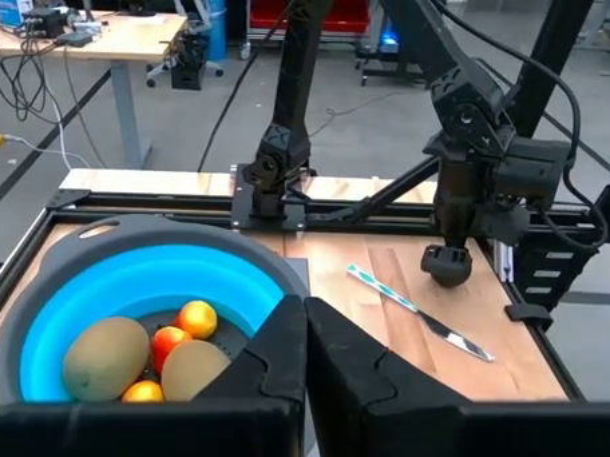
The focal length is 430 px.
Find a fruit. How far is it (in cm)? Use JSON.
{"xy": [107, 353], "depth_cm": 29.4}
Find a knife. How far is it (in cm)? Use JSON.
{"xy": [443, 332], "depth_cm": 59.0}
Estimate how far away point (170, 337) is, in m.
0.331
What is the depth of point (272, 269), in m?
0.336
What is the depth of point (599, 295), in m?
1.880
